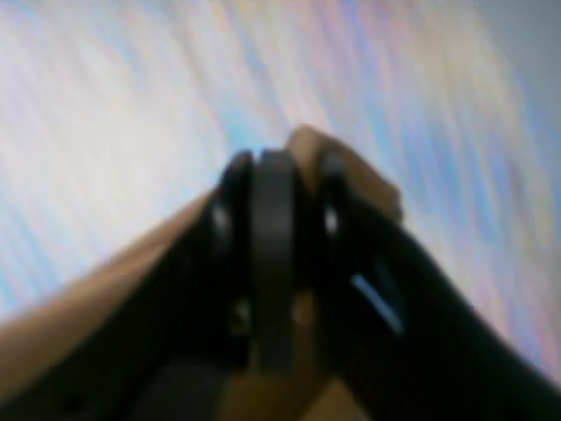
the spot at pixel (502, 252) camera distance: 28.3 cm
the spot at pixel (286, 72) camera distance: 35.0 cm
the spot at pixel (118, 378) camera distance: 6.2 cm
